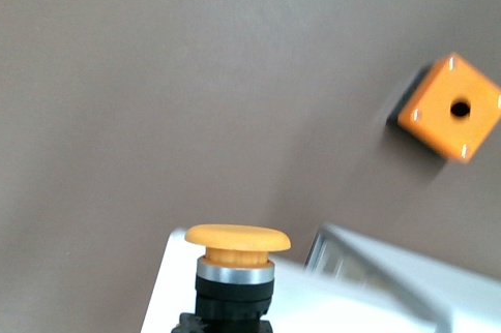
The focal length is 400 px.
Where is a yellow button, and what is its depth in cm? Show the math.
Position in the image: (455, 106)
Edges: (419, 83), (488, 134)
Span in the image = sqrt((488 - 419)^2 + (134 - 83)^2) = 86 px
Real span ≈ 8.8 cm
Depth = focal length * real span / span in the image = 400 * 8.8 / 86 = 40.9 cm
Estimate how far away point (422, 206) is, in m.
0.484
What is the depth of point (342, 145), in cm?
46.3
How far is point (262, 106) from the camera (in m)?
0.448
